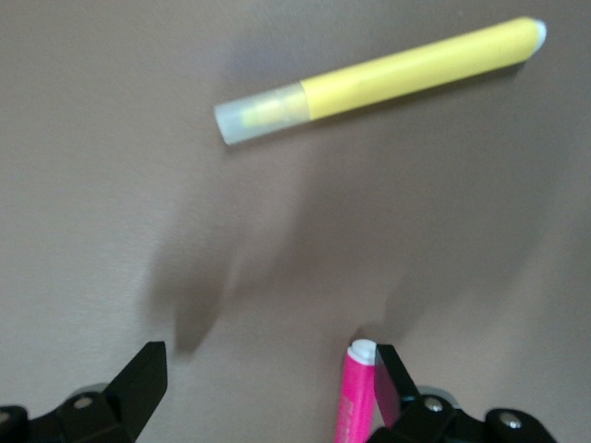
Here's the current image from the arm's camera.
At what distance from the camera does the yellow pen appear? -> 14.1 cm.
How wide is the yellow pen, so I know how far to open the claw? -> 1.6 cm.
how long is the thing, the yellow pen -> 13.4 cm.
